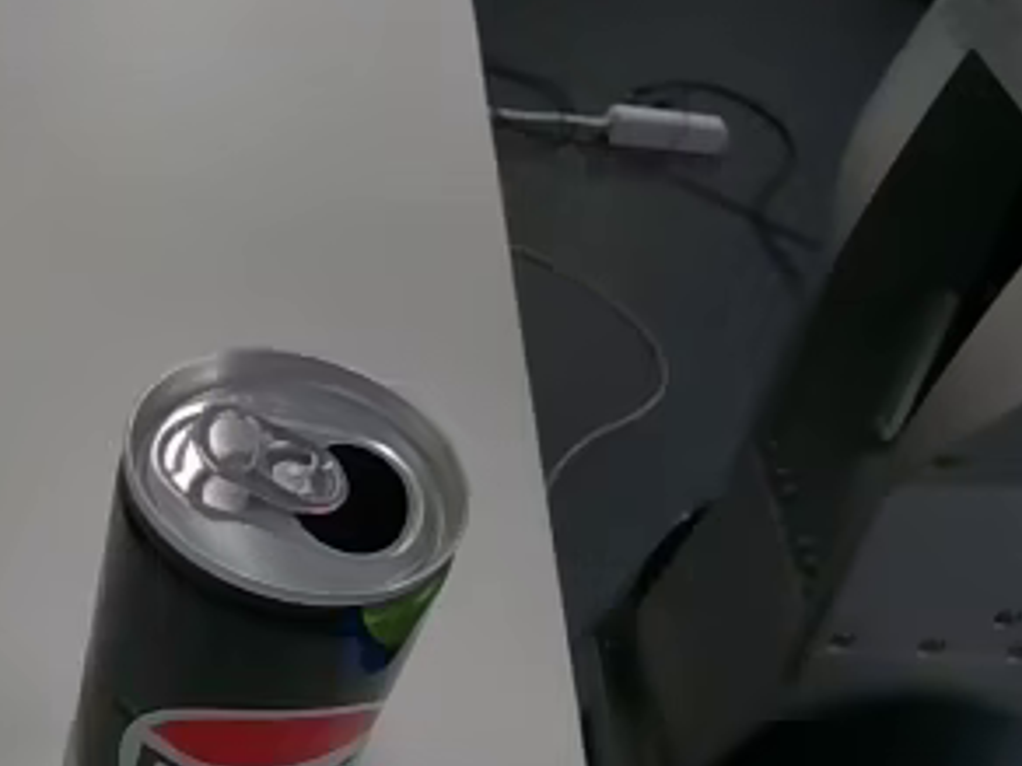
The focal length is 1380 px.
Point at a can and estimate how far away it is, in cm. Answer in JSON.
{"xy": [260, 571], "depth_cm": 18.8}
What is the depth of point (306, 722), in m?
0.206
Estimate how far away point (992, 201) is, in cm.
40.6
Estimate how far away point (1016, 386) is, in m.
0.369
